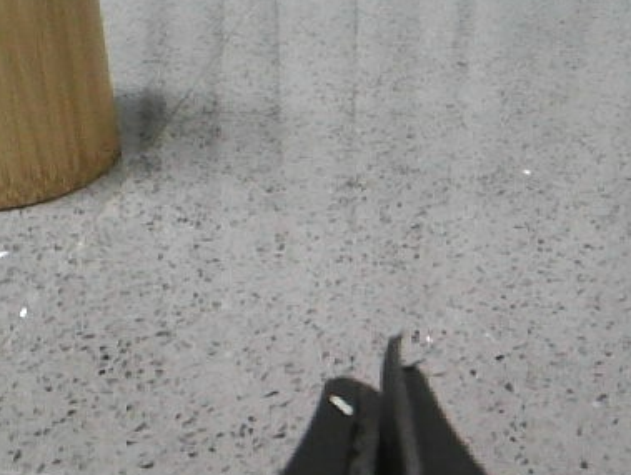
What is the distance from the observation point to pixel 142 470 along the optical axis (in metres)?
0.19

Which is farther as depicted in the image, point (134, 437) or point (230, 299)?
point (230, 299)

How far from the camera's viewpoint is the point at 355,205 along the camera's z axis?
28.9 cm

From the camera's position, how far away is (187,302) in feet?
0.80

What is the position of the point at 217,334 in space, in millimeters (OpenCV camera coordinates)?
(-27, 27, 232)

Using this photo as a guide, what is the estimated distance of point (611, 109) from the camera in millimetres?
359

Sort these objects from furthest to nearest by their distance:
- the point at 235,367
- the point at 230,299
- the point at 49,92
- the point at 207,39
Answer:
the point at 207,39
the point at 49,92
the point at 230,299
the point at 235,367

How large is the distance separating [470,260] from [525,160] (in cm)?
7.6

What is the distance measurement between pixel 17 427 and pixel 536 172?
0.657ft

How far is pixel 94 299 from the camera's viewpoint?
0.805ft

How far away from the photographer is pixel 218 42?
16.99 inches

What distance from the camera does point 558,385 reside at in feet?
0.69

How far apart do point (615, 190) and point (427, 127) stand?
0.274ft

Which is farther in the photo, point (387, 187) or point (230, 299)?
point (387, 187)

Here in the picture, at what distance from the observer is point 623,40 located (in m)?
0.43

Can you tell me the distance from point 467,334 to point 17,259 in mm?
141

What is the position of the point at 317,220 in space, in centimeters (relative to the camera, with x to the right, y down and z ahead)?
(0.1, -0.6, 28.1)

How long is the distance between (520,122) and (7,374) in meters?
0.23

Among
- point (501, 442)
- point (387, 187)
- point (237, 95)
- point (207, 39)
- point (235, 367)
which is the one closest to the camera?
point (501, 442)

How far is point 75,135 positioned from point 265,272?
8.9 centimetres

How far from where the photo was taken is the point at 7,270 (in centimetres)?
25.8

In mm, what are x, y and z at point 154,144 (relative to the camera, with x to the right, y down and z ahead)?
(-64, -37, 330)

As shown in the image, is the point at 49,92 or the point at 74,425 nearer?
the point at 74,425
